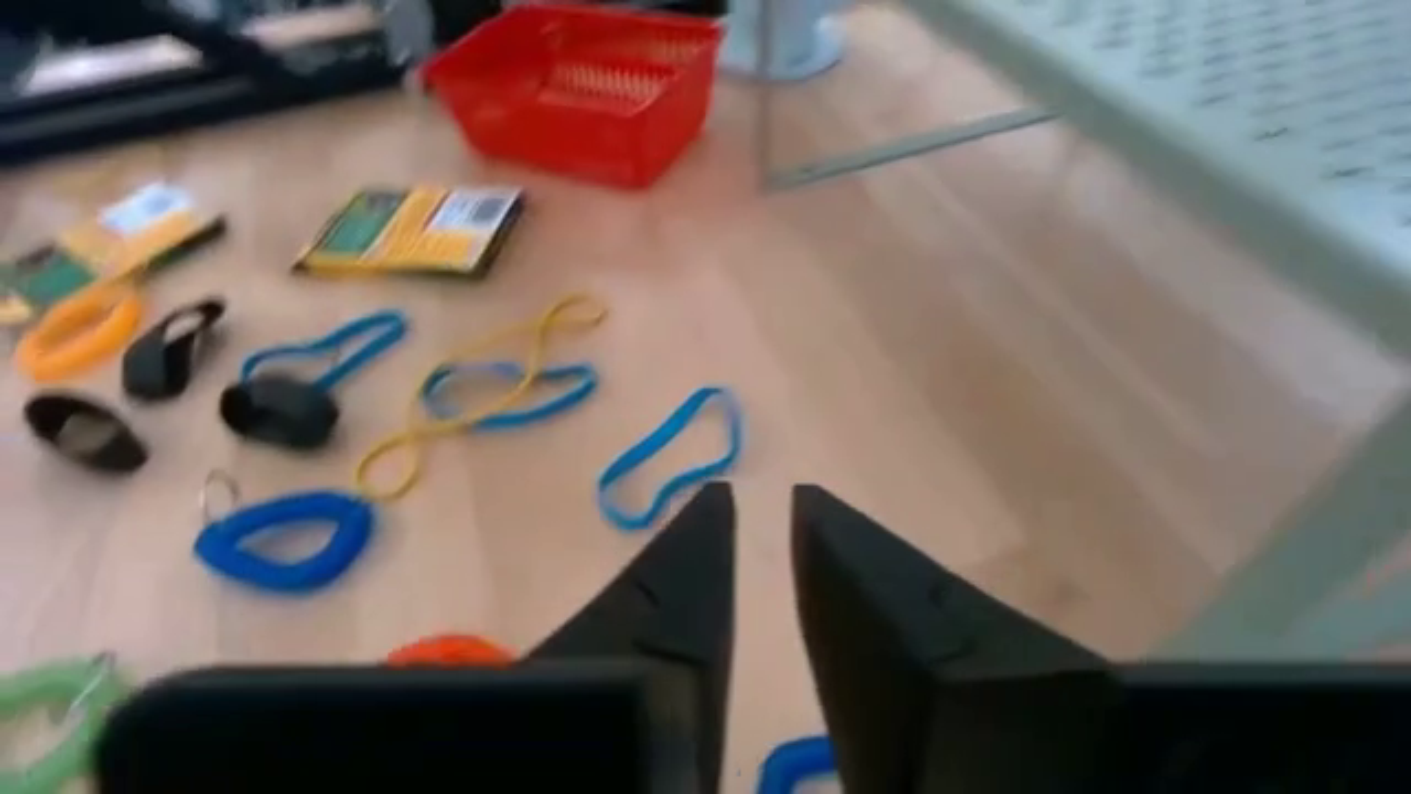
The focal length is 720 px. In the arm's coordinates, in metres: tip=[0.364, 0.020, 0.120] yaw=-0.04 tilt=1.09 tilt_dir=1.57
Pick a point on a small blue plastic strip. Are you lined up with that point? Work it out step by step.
Small blue plastic strip: at (640, 453)
Spot straight below the gripper: (774, 763)
Gap right in the image: about -0.047 m
Gap up in the image: about 0.114 m
Image right, in the arm's axes = (cos(yaw), sin(yaw)) = (cos(-0.04), sin(-0.04)) = (0.999, -0.040)
Image up, in the arm's axes = (-sin(yaw), cos(yaw)) = (0.040, 0.999)
Move = gap right * image right + gap up * image up = -0.047 * (0.999, -0.040) + 0.114 * (0.040, 0.999) = (-0.042, 0.116) m
Target = tip + move = (0.364, 0.020) + (-0.042, 0.116) = (0.322, 0.136) m
Length of the move = sqrt((-0.042)^2 + 0.116^2) = 0.123 m
Lined up (within 0.02 m)? 0.123 >= 0.02, so no
